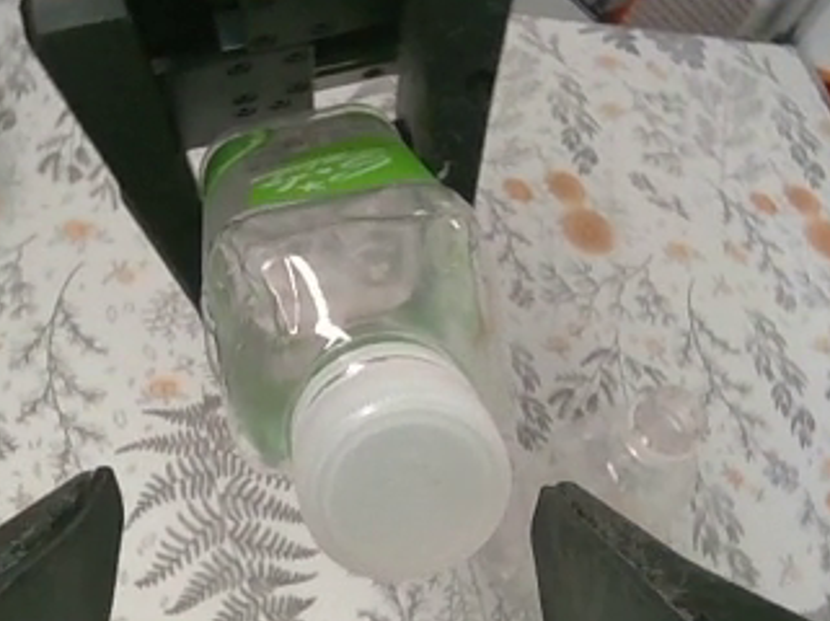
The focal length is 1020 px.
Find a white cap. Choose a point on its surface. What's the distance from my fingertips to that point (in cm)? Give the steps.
Where the fingertips would meet: at (324, 502), depth ≈ 14.9 cm
White cap: at (402, 477), depth ≈ 15.1 cm
Ahead = object depth - fingertip depth = 15.1 - 14.9 = 0.2 cm
Right of the fingertips ≈ 1.2 cm
Down from the fingertips ≈ -0.3 cm
Total distance = √(ahead² + right² + down²) = √(0.2² + 1.2² + (-0.3)²) = 1.3 cm
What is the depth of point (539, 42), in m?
0.81
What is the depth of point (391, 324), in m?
0.17
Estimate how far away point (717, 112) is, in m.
0.81
